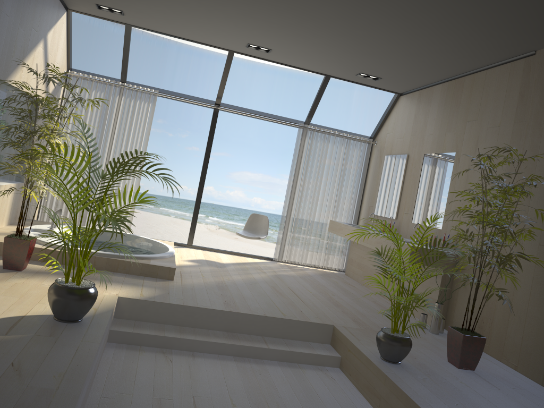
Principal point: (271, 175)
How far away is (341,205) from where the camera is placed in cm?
717

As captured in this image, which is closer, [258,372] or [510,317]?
[258,372]

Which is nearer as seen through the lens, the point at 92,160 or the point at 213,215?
the point at 92,160

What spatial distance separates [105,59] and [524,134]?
46.7 ft

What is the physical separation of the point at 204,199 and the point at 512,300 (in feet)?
45.3

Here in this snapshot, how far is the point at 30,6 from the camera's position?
177 inches

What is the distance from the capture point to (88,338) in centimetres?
277

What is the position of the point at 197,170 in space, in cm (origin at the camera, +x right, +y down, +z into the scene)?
(-269, -20, 1696)

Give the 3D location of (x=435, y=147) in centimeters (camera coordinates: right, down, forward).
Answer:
(195, -34, 559)

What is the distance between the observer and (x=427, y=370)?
3384 mm

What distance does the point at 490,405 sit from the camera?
9.65 feet

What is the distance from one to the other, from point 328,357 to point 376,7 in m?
2.95

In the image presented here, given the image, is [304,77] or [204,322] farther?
[304,77]

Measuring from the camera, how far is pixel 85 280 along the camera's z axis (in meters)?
3.14

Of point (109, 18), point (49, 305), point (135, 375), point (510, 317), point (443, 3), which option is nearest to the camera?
point (135, 375)

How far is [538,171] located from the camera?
3.97 m

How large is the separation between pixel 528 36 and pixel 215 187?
545 inches

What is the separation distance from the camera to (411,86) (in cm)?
628

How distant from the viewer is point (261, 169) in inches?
680

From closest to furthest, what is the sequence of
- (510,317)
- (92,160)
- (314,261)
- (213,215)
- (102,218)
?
1. (102,218)
2. (510,317)
3. (92,160)
4. (314,261)
5. (213,215)

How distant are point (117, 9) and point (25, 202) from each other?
2.54m

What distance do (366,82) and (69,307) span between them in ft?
16.0

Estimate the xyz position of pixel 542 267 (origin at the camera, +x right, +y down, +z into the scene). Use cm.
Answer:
(215, 73, 374)
